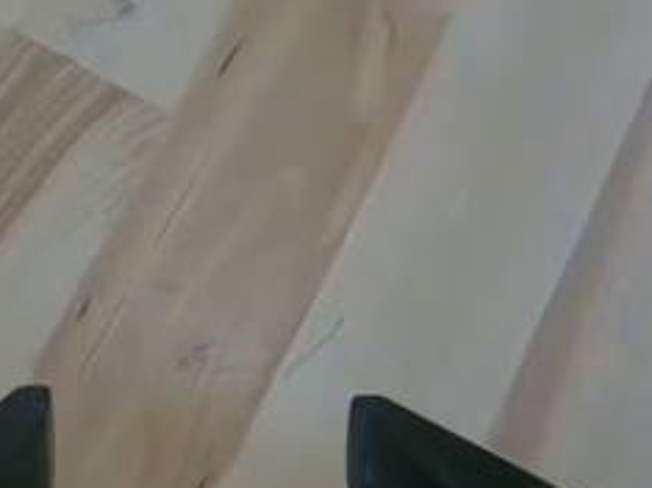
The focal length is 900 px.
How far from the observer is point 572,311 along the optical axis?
199mm

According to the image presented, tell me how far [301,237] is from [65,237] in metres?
0.048

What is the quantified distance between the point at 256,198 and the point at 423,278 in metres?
0.038

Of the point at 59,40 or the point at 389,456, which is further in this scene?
the point at 59,40

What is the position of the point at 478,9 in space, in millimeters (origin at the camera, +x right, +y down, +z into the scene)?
(31, -50, 205)

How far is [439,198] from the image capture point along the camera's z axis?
0.196 m

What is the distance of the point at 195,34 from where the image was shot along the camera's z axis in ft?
0.621

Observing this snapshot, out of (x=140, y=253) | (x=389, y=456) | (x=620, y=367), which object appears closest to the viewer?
(x=389, y=456)

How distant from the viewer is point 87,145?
180 millimetres

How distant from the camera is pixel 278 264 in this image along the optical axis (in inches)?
7.32

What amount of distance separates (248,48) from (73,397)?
0.081m

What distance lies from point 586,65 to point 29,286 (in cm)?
12.7

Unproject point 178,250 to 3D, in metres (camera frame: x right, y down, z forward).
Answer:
(-0.030, 0.001, 0.181)

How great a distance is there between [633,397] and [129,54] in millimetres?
126

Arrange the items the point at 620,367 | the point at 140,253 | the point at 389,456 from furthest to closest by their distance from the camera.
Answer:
the point at 620,367, the point at 140,253, the point at 389,456

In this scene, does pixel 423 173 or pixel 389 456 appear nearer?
pixel 389 456

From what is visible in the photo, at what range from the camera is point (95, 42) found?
0.184 metres

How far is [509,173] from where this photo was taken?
0.201m

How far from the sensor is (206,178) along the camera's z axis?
18.5 cm

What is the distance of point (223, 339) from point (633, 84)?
10.4 centimetres

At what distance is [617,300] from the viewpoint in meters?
0.202

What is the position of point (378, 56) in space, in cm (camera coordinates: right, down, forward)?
(1.0, -3.9, 19.8)
